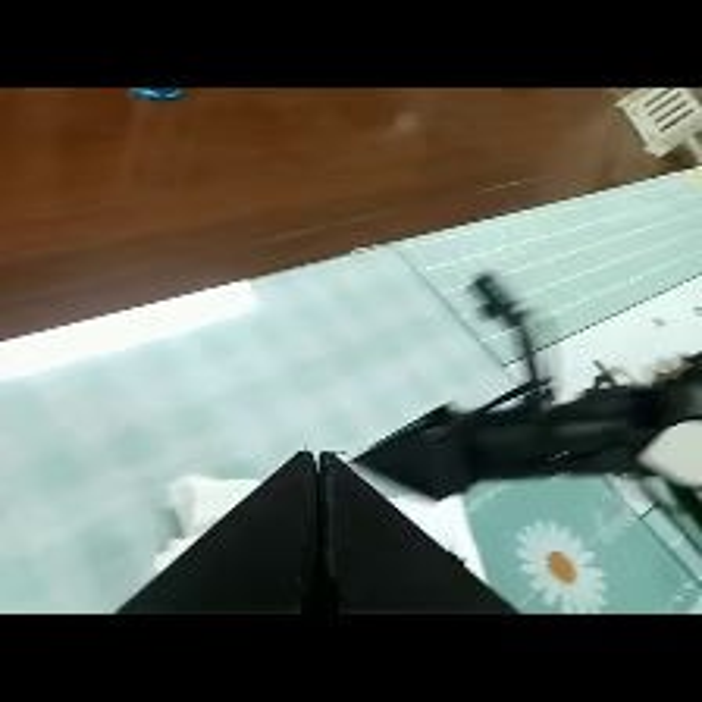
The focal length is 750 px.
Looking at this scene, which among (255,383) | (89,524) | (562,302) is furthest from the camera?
(562,302)

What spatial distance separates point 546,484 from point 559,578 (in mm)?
130

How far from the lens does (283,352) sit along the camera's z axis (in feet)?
2.961

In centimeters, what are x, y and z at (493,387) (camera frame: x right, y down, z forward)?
(22.6, 3.2, 102.4)

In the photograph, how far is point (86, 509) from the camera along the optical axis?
2.219ft

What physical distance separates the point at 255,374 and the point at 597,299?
70.1 cm

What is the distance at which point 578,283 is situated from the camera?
1.294 m

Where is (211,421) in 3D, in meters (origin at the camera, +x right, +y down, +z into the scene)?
(-0.122, 0.062, 0.795)

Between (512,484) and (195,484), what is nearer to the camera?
(195,484)

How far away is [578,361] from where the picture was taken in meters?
1.144

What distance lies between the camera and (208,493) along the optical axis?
73.7cm

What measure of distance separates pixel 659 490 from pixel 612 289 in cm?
43.0

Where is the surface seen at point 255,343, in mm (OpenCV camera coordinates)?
(-85, -24, 895)

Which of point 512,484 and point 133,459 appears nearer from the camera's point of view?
point 133,459

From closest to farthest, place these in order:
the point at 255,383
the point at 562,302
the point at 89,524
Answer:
the point at 89,524, the point at 255,383, the point at 562,302

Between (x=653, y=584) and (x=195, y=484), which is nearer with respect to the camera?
(x=195, y=484)

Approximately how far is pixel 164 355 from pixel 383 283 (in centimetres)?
37.1

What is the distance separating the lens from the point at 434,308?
1.081 m

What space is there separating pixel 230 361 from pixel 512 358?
17.22 inches

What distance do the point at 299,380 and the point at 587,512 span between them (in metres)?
0.401

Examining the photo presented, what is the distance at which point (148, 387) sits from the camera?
0.790 metres

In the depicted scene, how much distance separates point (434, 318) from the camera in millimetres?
1066

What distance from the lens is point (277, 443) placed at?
2.662 feet
